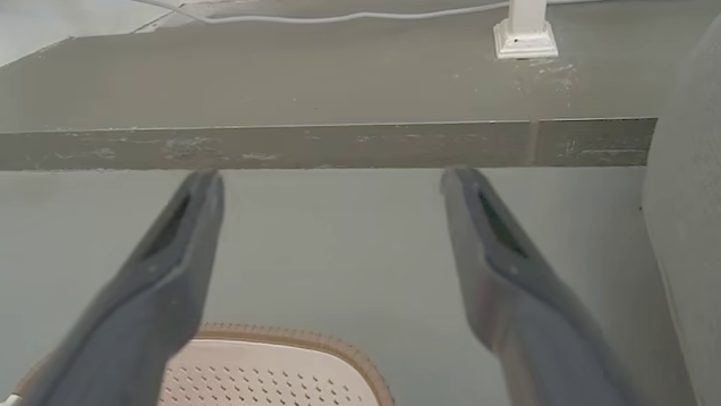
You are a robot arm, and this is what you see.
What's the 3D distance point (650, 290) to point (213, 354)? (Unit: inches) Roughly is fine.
16 in

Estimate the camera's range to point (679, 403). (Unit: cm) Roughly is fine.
48 cm

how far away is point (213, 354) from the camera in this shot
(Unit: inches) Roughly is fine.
17 in

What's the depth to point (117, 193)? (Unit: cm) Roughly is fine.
74 cm

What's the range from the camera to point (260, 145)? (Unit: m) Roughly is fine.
0.70 m

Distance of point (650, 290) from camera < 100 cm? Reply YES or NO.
YES

